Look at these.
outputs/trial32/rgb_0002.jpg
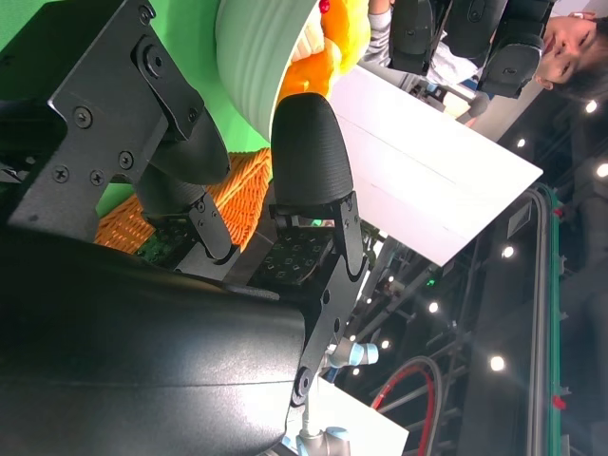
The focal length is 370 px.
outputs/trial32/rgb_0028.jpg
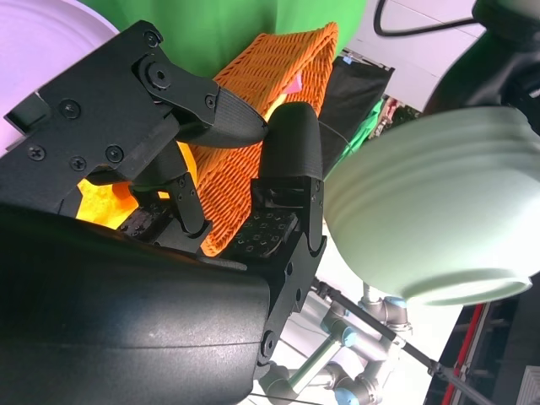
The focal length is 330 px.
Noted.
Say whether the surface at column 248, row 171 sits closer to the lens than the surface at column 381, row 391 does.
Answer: yes
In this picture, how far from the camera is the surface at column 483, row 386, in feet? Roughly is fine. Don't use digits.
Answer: ten feet
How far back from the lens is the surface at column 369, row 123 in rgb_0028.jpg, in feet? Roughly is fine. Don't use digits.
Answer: four feet
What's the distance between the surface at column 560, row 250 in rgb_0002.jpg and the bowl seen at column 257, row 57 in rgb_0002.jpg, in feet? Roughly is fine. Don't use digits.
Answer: thirteen feet
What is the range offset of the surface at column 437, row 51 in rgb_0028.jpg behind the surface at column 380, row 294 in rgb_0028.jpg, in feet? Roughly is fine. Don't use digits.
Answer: two feet
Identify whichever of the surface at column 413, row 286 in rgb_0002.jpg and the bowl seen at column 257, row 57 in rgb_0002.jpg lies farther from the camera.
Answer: the surface at column 413, row 286 in rgb_0002.jpg
